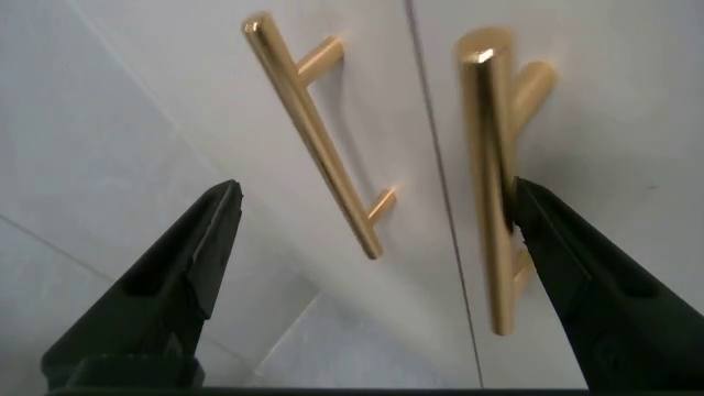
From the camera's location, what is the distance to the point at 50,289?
476 millimetres

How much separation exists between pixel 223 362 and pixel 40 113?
0.557 m

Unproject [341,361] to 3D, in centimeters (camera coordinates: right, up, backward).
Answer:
(-2.0, -34.9, -75.7)

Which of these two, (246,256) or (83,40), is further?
(246,256)

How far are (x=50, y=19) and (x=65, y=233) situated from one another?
0.849 feet

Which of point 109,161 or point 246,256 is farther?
point 246,256

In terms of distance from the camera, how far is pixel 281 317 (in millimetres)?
807

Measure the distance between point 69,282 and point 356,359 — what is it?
52.4 cm

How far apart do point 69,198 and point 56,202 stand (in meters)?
0.014

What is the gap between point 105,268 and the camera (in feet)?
1.689

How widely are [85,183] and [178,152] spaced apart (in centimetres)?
12.2

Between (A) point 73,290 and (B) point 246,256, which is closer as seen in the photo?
(A) point 73,290

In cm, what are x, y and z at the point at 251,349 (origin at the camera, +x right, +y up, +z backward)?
(-21.7, -33.3, -78.0)

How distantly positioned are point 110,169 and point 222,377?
19.93 inches

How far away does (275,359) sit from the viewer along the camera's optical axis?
32.46 inches

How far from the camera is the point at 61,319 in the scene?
0.499m

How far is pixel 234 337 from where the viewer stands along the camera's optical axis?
0.732 meters

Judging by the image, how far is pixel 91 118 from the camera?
1.452 feet

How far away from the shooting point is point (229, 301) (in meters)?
0.691

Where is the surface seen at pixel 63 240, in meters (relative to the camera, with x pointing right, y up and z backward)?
(-0.378, -0.057, -0.466)

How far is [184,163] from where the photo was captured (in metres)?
0.541
